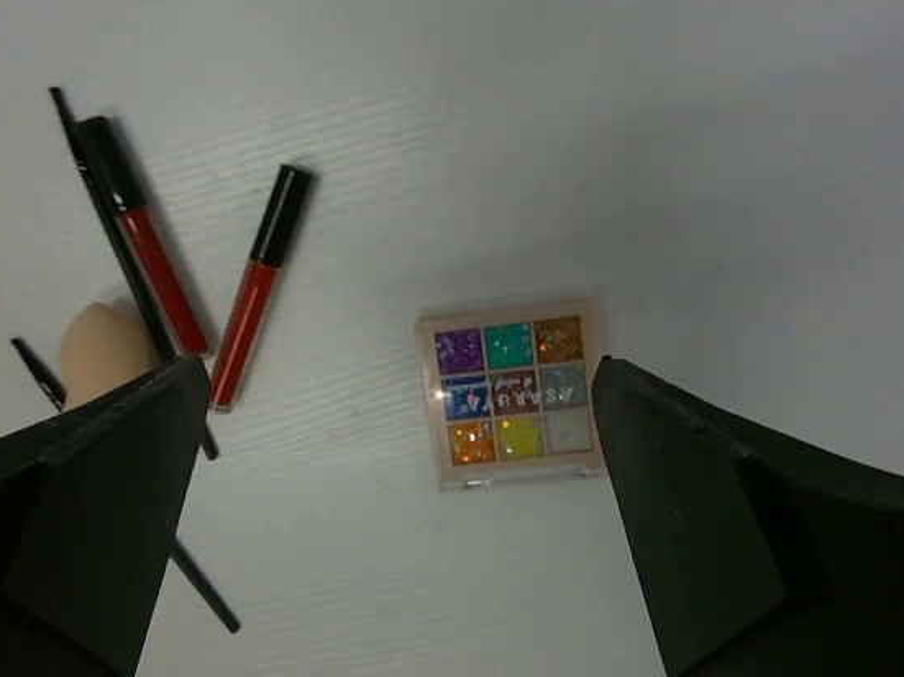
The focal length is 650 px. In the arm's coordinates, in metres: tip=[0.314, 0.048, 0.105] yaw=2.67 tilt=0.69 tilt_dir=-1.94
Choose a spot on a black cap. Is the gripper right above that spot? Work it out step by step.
Black cap: pixel (291, 192)
Spot straight below the gripper: (424, 289)
Offset right in the picture ≈ -0.049 m
Offset up in the picture ≈ 0.038 m
Picture right, in the arm's axes = (cos(yaw), sin(yaw)) = (cos(2.67), sin(2.67)) = (-0.891, 0.454)
Picture up, in the arm's axes = (-sin(yaw), cos(yaw)) = (-0.454, -0.891)
Move = offset right · picture right + offset up · picture up = -0.049 · (-0.891, 0.454) + 0.038 · (-0.454, -0.891) = (0.026, -0.056) m
Target = tip + move = (0.314, 0.048) + (0.026, -0.056) = (0.340, -0.008) m
Length of the move = √(0.026² + (-0.056)²) = 0.062 m
Lined up (within 0.02 m)? 0.062 ≥ 0.02, so no
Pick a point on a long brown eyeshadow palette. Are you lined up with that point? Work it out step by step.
Long brown eyeshadow palette: pixel (509, 372)
Spot straight below the gripper: (424, 289)
Offset right in the picture ≈ 0.033 m
Offset up in the picture ≈ -0.032 m
Picture right, in the arm's axes = (cos(yaw), sin(yaw)) = (cos(2.67), sin(2.67)) = (-0.891, 0.454)
Picture up, in the arm's axes = (-sin(yaw), cos(yaw)) = (-0.454, -0.891)
Move = offset right · picture right + offset up · picture up = 0.033 · (-0.891, 0.454) + (-0.032) · (-0.454, -0.891) = (-0.015, 0.043) m
Target = tip + move = (0.314, 0.048) + (-0.015, 0.043) = (0.299, 0.091) m
Length of the move = √((-0.015)² + 0.043²) = 0.046 m
Lined up (within 0.02 m)? 0.046 ≥ 0.02, so no
